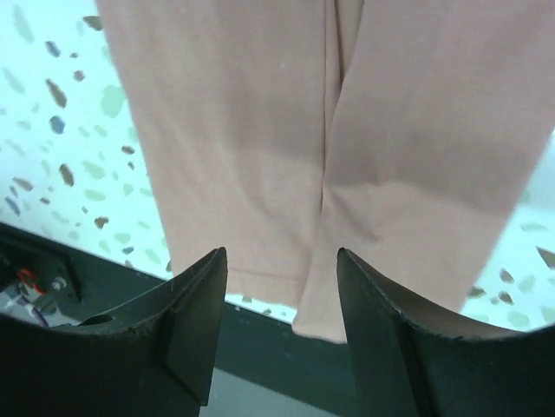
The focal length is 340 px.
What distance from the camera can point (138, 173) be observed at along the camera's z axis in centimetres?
25.0

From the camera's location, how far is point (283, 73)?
0.176m

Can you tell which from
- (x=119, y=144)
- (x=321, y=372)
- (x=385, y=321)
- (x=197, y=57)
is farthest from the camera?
(x=321, y=372)

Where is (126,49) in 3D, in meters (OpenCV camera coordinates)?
(-0.092, -0.096, 0.196)

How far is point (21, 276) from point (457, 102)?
45.6cm

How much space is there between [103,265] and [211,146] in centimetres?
20.1

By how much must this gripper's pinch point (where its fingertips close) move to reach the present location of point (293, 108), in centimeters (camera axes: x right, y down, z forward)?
(0.6, -7.5, 3.5)

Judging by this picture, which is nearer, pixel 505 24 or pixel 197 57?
pixel 505 24

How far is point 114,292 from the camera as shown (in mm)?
353

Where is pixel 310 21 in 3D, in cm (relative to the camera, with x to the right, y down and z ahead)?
(1.2, -9.0, 15.8)

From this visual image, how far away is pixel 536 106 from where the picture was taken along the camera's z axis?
149 millimetres

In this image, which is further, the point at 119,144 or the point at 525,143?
the point at 119,144

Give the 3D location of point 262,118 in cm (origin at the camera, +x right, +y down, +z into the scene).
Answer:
(-1.3, -5.4, 19.4)

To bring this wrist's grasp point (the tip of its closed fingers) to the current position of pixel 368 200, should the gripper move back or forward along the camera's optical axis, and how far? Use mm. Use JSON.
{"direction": "forward", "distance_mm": 52}

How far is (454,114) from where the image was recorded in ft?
0.529

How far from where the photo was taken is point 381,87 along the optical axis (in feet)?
0.541

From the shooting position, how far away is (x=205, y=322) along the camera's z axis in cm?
10.7

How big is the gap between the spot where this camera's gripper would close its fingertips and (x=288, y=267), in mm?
108

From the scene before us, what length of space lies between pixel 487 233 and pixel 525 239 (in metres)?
0.019

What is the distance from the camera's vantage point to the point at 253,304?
0.294m

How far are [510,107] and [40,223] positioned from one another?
0.390m

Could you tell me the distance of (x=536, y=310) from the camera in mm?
208

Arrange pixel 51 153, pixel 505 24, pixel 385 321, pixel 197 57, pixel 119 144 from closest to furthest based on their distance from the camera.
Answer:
pixel 385 321
pixel 505 24
pixel 197 57
pixel 119 144
pixel 51 153

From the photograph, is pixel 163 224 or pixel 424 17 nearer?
pixel 424 17

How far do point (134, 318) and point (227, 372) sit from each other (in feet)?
1.086

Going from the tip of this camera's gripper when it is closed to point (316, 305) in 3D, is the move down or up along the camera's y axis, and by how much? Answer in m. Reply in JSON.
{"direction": "down", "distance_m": 0.050}

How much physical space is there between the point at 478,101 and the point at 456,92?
1.1 centimetres
